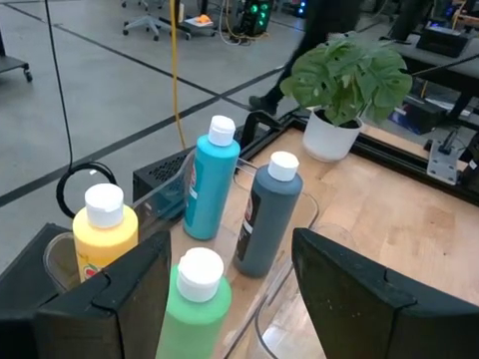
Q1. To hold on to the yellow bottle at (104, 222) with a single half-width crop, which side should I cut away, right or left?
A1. right

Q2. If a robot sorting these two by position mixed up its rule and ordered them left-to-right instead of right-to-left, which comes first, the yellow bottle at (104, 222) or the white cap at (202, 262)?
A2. the yellow bottle

